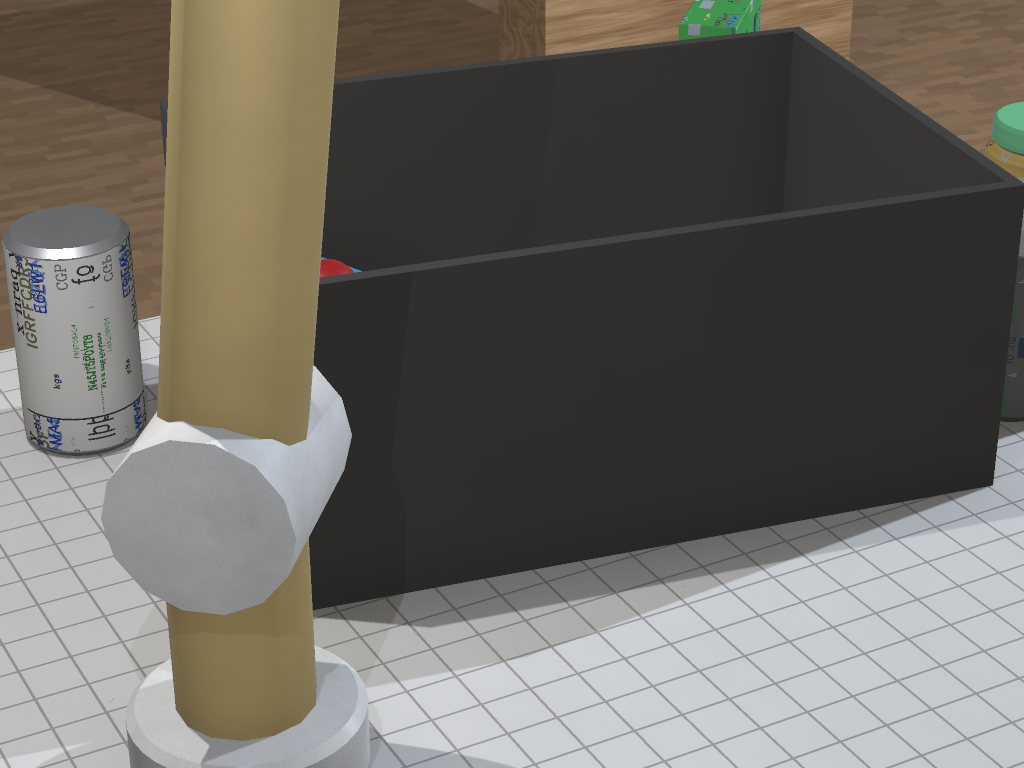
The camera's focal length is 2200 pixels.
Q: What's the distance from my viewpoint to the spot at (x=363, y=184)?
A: ~49.0 inches
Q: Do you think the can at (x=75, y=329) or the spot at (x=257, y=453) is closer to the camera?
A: the spot at (x=257, y=453)
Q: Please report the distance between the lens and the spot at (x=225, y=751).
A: ~35.4 inches
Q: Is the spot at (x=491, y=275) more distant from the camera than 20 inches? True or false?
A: true
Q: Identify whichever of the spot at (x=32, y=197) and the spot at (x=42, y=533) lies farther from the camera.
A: the spot at (x=32, y=197)
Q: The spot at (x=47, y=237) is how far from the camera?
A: ~45.2 inches
